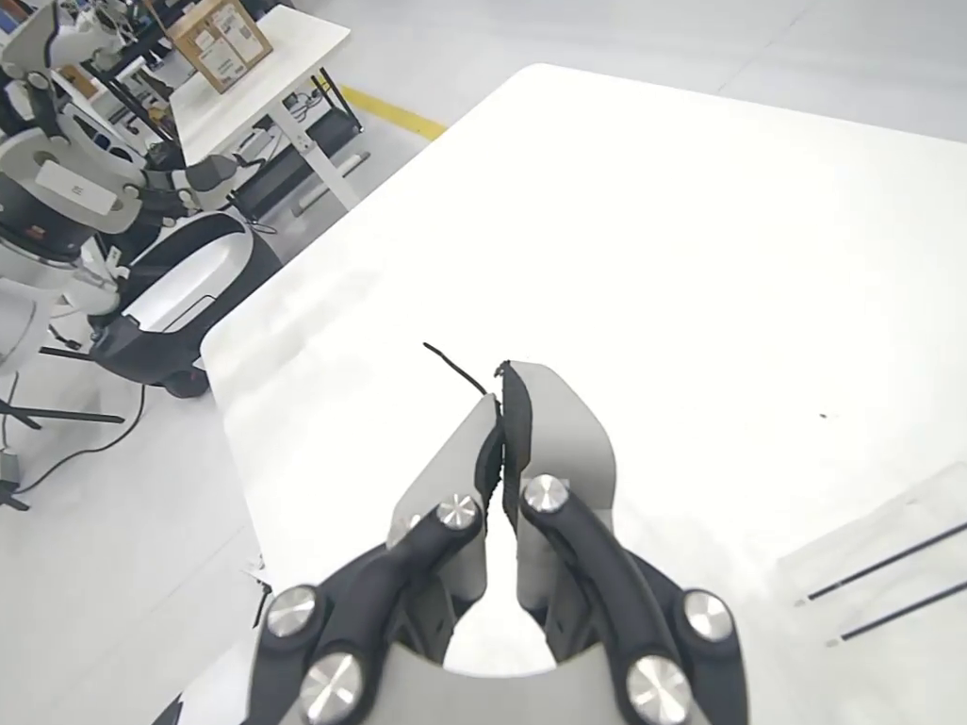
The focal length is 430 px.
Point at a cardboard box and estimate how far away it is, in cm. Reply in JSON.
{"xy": [215, 32], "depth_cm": 123.2}
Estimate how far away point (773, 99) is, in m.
1.215
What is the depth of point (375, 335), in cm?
42.1
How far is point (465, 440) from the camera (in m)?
0.108
